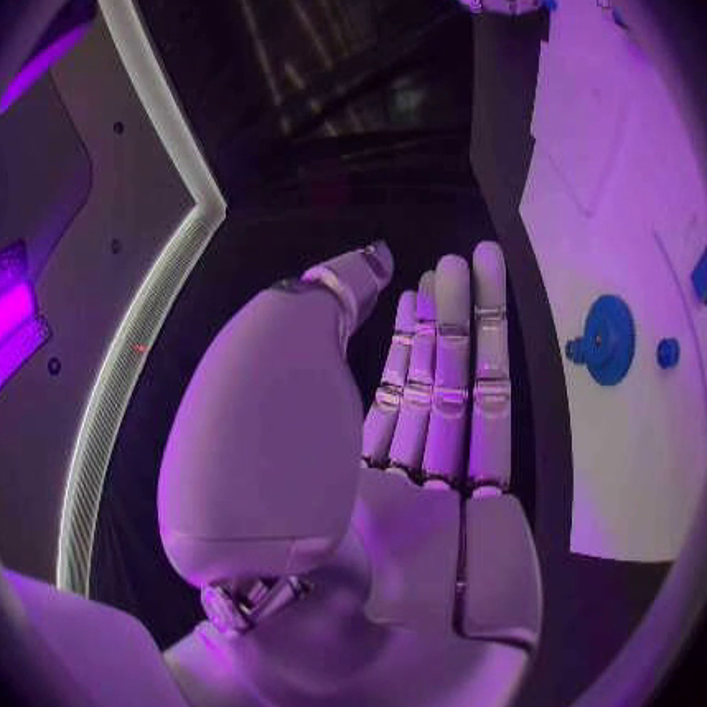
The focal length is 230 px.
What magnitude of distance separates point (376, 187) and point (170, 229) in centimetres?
130.3

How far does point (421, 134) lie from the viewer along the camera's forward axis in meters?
0.884

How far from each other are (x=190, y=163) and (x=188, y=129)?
201 mm

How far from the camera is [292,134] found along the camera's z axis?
0.998m

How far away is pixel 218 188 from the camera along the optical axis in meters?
1.165

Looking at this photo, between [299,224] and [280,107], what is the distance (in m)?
0.611

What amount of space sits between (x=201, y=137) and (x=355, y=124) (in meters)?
1.015

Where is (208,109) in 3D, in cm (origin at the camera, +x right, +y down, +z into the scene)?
(-84.2, -114.1, 80.2)

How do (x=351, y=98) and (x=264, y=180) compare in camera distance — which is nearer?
(x=351, y=98)

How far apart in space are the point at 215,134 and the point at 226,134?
3.39 inches

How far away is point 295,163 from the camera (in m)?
1.118

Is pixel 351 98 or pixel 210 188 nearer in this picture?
pixel 351 98

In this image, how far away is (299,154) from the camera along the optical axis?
1.074 m

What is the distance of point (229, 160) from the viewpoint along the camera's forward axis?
1.098 metres

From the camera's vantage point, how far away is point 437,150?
888 millimetres

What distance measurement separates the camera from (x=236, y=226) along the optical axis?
3.925 feet

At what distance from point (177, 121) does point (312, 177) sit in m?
0.957

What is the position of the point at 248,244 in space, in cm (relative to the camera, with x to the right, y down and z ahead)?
(-58.4, -48.1, 108.2)

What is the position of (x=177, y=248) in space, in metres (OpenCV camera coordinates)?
(-1.148, -0.538, 1.093)

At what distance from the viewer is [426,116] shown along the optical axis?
80.8 centimetres
